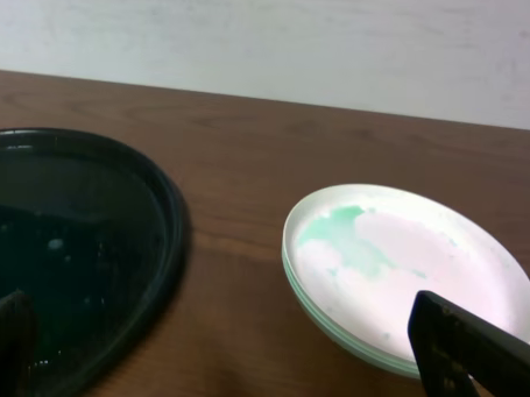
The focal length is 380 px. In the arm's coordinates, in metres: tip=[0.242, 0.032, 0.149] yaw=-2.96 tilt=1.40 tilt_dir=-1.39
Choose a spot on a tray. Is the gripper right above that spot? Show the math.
Tray: pixel (22, 246)
Going straight down, the gripper lands: below the picture
Error right in the picture ≈ -0.168 m
Error up in the picture ≈ 0.178 m
Picture right, in the arm's axes = (cos(yaw), sin(yaw)) = (cos(-2.96), sin(-2.96)) = (-0.984, -0.181)
Picture up, in the arm's axes = (-sin(yaw), cos(yaw)) = (0.181, -0.984)
Move = error right * picture right + error up * picture up = -0.168 * (-0.984, -0.181) + 0.178 * (0.181, -0.984) = (0.198, -0.145) m
Target = tip + move = (0.242, 0.032) + (0.198, -0.145) = (0.440, -0.113) m
Length of the move = sqrt(0.198^2 + (-0.145)^2) = 0.245 m
Lined up (within 0.02 m)? 0.245 >= 0.02, so no
